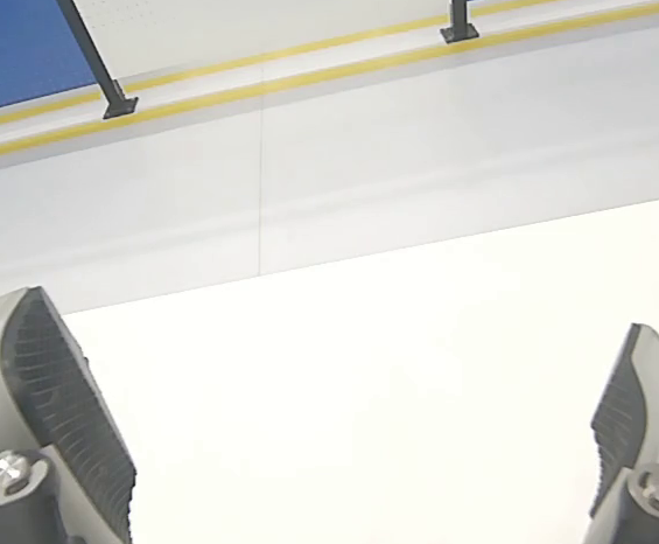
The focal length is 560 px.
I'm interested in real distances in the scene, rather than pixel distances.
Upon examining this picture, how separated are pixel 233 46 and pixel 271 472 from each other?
87.78 inches

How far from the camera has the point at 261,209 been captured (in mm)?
1674

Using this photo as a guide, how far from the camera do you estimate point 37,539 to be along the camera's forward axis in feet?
0.25

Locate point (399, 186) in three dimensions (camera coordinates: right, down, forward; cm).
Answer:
(20.5, -24.8, 163.3)

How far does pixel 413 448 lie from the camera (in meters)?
0.29

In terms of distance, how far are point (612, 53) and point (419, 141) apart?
80.4 centimetres

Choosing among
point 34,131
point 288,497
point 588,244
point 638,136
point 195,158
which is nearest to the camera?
point 288,497

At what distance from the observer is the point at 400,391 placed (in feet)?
1.04

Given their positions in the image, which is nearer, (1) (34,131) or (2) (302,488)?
(2) (302,488)

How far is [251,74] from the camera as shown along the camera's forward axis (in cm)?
224.3

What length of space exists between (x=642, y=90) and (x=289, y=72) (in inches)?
48.81

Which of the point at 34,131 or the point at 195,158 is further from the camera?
the point at 34,131

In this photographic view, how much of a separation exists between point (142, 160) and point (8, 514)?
205.2 cm

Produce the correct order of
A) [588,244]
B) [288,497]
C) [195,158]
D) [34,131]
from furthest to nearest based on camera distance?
[34,131] → [195,158] → [588,244] → [288,497]

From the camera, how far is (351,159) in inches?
69.32

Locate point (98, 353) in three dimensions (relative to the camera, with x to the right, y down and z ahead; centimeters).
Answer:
(-15.6, 5.5, 37.5)

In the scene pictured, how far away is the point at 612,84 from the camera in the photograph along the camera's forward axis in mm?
1794

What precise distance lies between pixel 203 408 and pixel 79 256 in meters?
1.53

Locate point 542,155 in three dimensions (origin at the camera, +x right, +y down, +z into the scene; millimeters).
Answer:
(621, -337, 1614)

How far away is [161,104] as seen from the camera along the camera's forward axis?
2216mm

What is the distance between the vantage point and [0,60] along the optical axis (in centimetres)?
219.6

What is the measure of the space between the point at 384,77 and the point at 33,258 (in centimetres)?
135.4

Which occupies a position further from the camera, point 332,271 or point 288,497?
point 332,271
